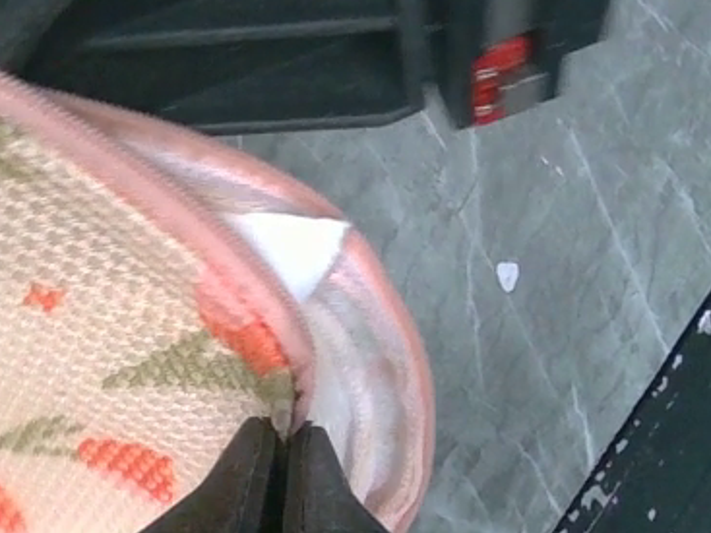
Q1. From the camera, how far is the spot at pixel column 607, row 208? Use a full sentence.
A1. In this image, the depth of the spot at pixel column 607, row 208 is roughly 12.4 inches.

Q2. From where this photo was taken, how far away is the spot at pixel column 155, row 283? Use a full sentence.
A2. Along the camera's viewing axis, the spot at pixel column 155, row 283 is 5.3 inches out.

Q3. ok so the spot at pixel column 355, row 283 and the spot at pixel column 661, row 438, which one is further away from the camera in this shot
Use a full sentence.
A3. When the spot at pixel column 355, row 283 and the spot at pixel column 661, row 438 are compared by camera distance, the farther is the spot at pixel column 661, row 438.

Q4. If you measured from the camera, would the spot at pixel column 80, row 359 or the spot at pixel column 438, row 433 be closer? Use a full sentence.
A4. Between the spot at pixel column 80, row 359 and the spot at pixel column 438, row 433, the one more in the foreground is the spot at pixel column 80, row 359.

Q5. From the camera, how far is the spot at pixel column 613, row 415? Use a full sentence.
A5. In this image, the depth of the spot at pixel column 613, row 415 is roughly 12.2 inches.

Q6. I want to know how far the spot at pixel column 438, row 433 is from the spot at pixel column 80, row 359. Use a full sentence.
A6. The spot at pixel column 80, row 359 lies at a distance from the spot at pixel column 438, row 433 of about 6.6 inches.

